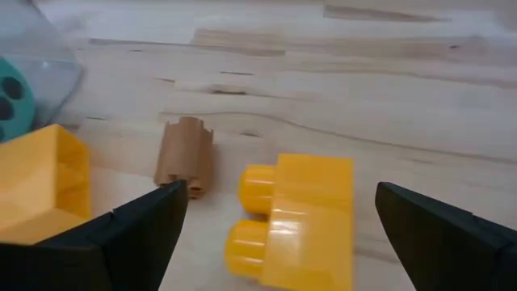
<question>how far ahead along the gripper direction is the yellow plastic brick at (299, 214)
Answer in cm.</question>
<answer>0.8</answer>
